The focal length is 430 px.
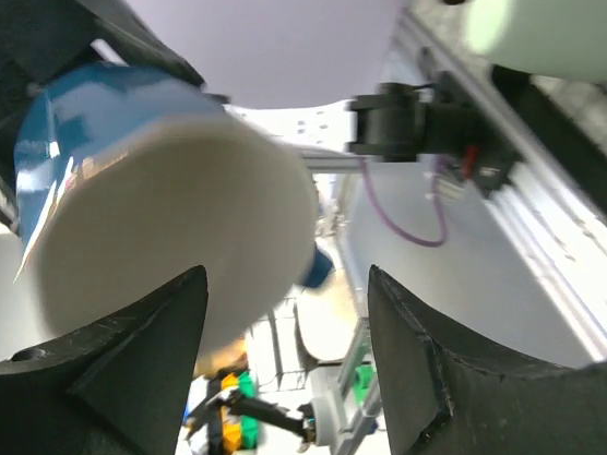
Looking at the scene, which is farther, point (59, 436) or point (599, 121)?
point (599, 121)

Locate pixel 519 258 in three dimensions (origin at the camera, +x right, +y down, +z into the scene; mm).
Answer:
(227, 32, 451)

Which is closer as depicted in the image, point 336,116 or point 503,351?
point 503,351

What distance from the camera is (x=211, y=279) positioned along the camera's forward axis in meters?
0.150

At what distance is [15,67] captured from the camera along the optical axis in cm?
21.8

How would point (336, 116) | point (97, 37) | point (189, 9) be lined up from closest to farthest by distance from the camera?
point (97, 37)
point (336, 116)
point (189, 9)

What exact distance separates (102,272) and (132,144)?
0.148ft

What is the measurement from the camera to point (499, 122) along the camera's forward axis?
0.476 metres

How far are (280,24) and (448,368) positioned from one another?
28.28 inches

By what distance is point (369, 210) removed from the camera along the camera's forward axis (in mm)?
881

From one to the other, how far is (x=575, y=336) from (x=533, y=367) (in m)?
0.391

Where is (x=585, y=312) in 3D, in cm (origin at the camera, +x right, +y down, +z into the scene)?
(24.5, 7.4, 37.1)

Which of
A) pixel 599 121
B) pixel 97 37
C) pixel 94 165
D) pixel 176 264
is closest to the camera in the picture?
pixel 94 165

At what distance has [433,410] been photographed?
70 mm

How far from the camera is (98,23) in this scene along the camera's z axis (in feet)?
0.608

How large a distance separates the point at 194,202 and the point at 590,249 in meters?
0.362

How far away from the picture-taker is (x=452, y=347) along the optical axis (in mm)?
78

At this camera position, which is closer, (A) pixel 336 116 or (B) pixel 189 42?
(A) pixel 336 116

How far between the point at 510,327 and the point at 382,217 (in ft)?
1.219

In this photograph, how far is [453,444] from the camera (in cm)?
6.4

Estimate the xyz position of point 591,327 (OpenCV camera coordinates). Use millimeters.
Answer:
(247, 86, 366)

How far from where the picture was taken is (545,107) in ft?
1.307

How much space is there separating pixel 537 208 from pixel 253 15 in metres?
0.510
